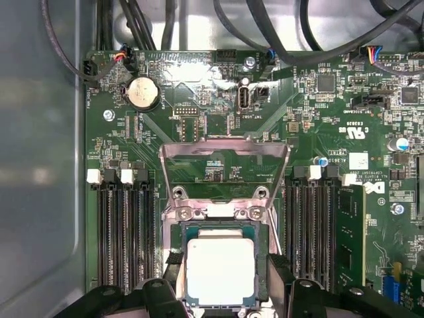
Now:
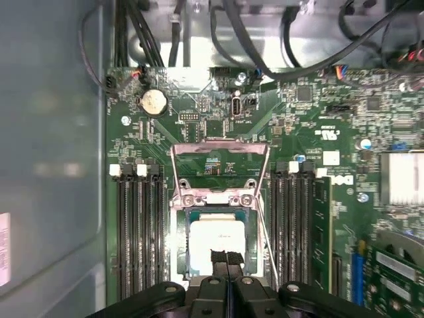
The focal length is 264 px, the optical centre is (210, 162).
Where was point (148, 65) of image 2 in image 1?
[136, 48]
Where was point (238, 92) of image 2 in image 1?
[245, 80]
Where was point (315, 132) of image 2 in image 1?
[339, 129]
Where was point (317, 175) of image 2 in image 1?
[345, 183]
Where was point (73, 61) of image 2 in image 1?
[34, 37]
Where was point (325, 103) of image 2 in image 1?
[351, 94]
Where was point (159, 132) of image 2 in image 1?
[149, 130]
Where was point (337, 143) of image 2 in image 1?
[365, 143]
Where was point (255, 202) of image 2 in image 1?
[266, 215]
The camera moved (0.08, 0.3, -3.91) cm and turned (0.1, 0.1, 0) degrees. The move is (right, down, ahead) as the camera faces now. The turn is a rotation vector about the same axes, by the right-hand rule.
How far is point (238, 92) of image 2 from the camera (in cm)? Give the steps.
Match in image 1: (245, 80)
Lens distortion: small
Corrected for the turn = (245, 80) rotated by (-0.1, -0.1, 0) degrees = (245, 81)
Parallax in y = 81 − 92 = -11 px
Pixels from centre = 81 − 162 = -81 px
Depth = (focal length × move down − pixels from centre × move ahead) ÷ parallax = (264 × 0.3 − (-81) × (-3.91)) ÷ (-11) = (79.2 − 316.71) ÷ (-11) = -237.51 ÷ (-11) = 21.6 cm
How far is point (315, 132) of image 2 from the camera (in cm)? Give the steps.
Match in image 1: (339, 129)
Lens distortion: small
Corrected for the turn = (339, 129) rotated by (-0.1, -0.1, 0) degrees = (338, 129)
Parallax in x = 338 − 315 = 23 px
Pixels from centre = 338 − 210 = 128 px
Depth = (focal length × move right − pixels from centre × move ahead) ÷ parallax = (264 × 0.08 − 128 × (-3.91)) ÷ 23 = (21.12 − (-500.48)) ÷ 23 = 521.6 ÷ 23 = 22.7 cm
